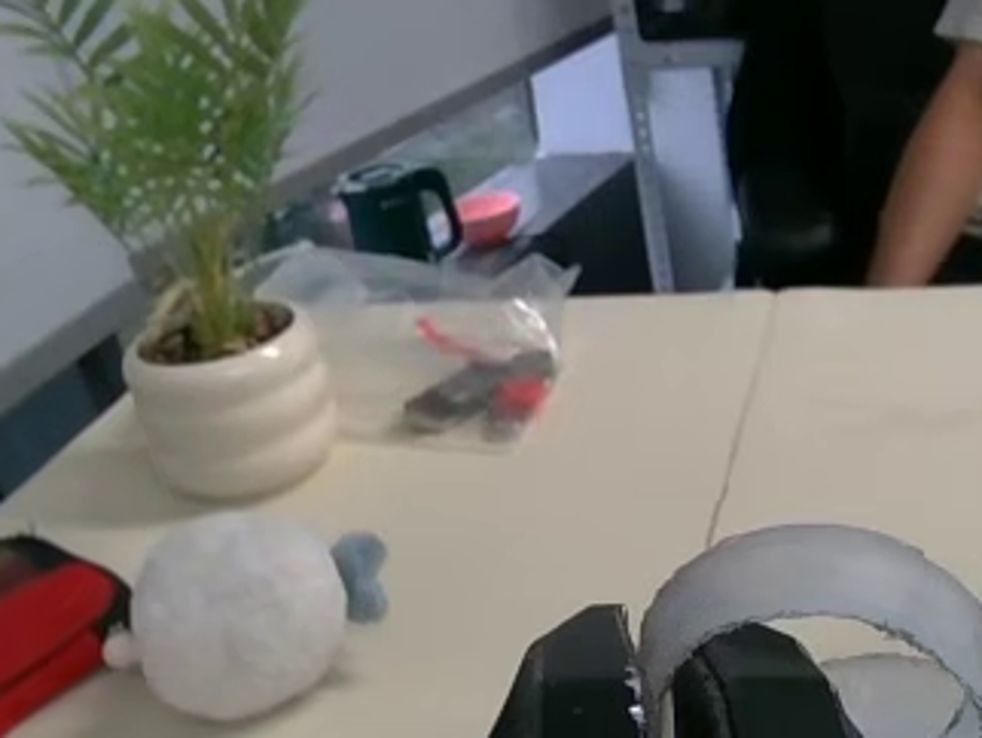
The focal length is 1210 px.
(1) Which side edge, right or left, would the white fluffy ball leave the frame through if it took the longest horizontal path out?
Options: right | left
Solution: right
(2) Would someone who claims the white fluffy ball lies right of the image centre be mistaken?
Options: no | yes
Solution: yes
